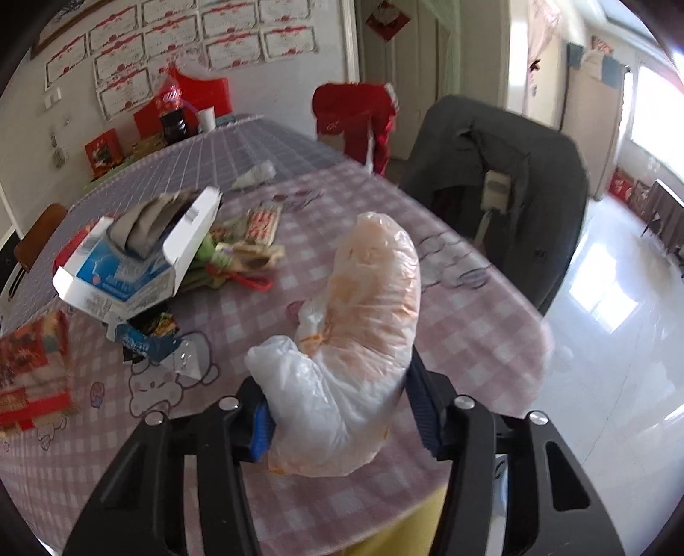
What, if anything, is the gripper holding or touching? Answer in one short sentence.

The gripper is holding a crumpled whitish plastic bag.

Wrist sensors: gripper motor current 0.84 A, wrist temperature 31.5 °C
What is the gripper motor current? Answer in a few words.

0.84 A

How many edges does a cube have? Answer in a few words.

12 edges

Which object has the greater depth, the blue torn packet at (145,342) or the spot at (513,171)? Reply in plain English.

Farther: the spot at (513,171)

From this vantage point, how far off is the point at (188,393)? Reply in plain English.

Around 132 mm.

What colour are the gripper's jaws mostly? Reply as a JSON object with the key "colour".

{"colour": "black"}

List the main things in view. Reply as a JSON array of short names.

["gripper", "plastic bag", "table", "checked tablecloth", "open box", "chair", "certificates on the wall", "door"]

